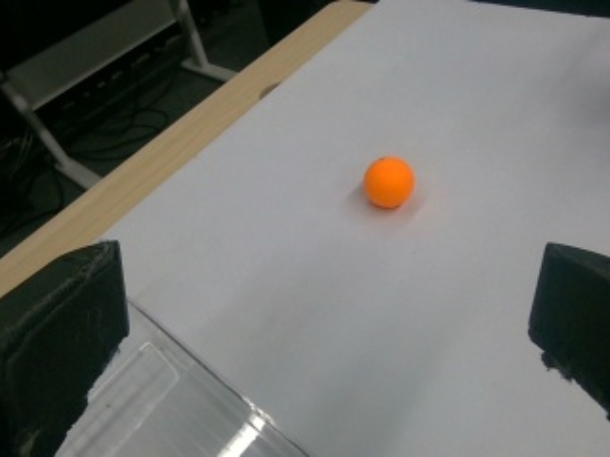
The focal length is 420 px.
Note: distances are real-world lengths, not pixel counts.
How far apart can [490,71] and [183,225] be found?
0.357 metres

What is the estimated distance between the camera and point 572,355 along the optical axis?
2.81 inches

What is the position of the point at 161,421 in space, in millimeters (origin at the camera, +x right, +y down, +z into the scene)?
(-94, 126, 264)

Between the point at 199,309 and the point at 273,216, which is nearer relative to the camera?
the point at 199,309

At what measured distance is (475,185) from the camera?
0.351 metres

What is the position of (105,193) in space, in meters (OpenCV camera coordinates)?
(-0.222, -0.039, 0.452)

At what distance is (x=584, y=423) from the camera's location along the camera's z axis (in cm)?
23.4

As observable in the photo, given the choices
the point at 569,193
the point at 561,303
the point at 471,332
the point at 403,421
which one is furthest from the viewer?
the point at 569,193

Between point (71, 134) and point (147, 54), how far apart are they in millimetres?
599

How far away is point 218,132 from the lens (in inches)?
19.16

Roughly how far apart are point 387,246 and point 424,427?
0.132m

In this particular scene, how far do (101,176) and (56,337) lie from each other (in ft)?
5.451

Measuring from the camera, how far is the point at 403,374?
0.867 feet

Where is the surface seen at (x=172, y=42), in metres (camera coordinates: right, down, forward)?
(-0.682, -0.956, 2.100)

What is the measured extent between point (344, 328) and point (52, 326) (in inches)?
9.56

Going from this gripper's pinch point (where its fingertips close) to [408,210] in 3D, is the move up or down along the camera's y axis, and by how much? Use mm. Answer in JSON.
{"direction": "up", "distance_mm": 22}

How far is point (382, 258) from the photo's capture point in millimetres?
320

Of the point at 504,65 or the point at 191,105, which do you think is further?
the point at 191,105

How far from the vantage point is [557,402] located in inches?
9.51

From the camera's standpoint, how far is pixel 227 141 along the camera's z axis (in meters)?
0.439

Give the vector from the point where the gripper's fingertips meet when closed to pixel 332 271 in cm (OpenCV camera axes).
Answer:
(1.5, 2.5, 20.6)

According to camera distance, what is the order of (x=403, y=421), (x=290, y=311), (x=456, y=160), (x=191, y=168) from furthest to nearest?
(x=191, y=168)
(x=456, y=160)
(x=290, y=311)
(x=403, y=421)

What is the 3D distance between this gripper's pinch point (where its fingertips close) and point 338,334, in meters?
0.186

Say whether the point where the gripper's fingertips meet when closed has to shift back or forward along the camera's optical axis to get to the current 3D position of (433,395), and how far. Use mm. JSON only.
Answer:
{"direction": "forward", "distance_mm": 140}

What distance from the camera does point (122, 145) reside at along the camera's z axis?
5.383 feet

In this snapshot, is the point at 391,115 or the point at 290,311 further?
the point at 391,115

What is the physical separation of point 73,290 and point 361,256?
27.0 cm
